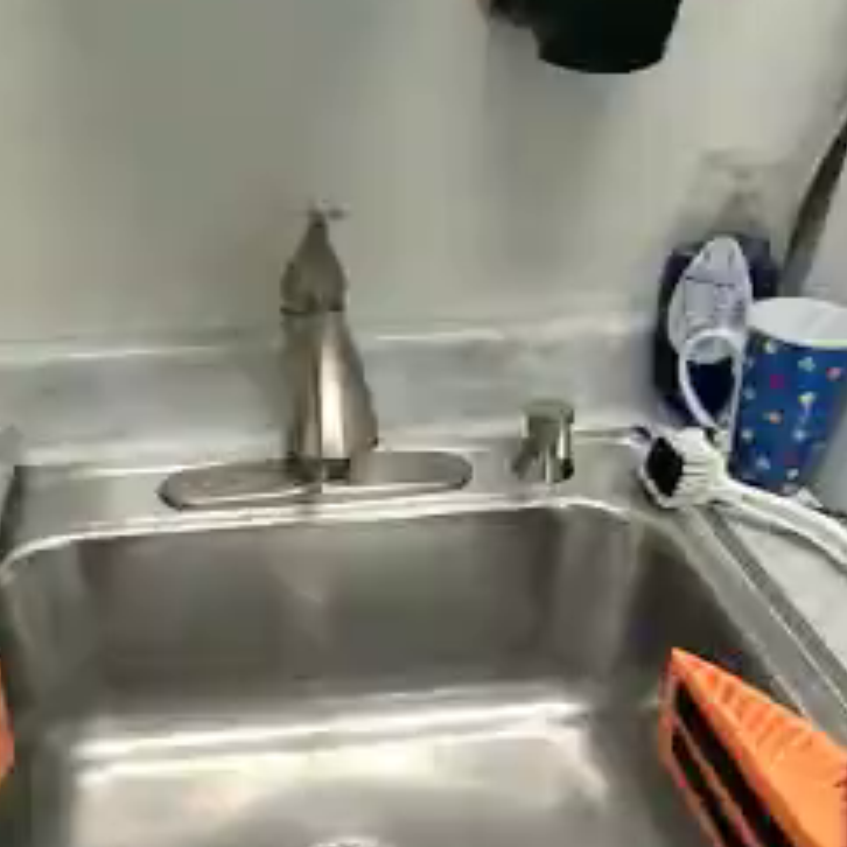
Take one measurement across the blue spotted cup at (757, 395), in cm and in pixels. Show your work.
Actual size ≈ 13.2 cm
Endpoints: (728, 458), (802, 300)
Size in the image = sqrt((802 - 728)^2 + (458 - 300)^2) = 174 px
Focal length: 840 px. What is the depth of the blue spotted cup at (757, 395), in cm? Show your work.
Distance = focal length * actual size / size in the image = 840 * 13.2 / 174 = 63.7 cm
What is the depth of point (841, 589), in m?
0.591
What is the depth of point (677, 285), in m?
0.699
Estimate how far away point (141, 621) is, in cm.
69.0
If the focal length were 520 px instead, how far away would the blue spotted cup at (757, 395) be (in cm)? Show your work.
Distance = focal length * actual size / size in the image = 520 * 13.2 / 174 = 39.4 cm
